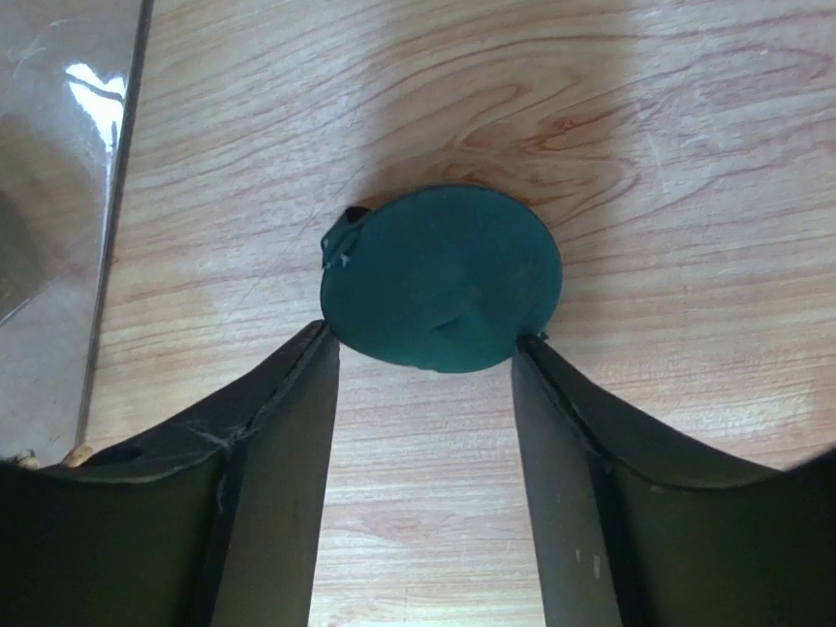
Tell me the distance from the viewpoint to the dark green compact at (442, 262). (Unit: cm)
About 13 centimeters from the camera.
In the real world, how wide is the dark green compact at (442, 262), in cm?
roughly 5 centimeters
